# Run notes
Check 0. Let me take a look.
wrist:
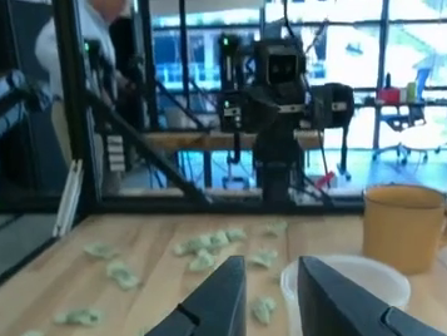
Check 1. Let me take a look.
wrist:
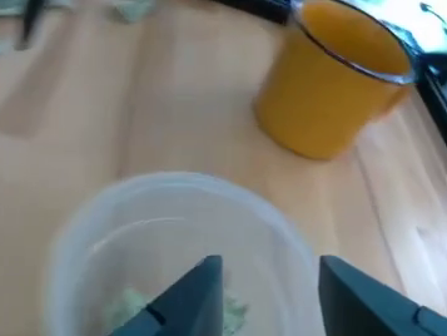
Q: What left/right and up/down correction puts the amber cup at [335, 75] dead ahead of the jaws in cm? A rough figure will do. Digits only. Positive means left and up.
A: -6, +4
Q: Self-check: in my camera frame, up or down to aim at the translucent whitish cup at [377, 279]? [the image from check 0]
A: down
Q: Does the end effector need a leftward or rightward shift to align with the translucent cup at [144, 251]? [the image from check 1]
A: left
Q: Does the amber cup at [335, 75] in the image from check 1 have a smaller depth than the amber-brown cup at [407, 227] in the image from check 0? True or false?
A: True.
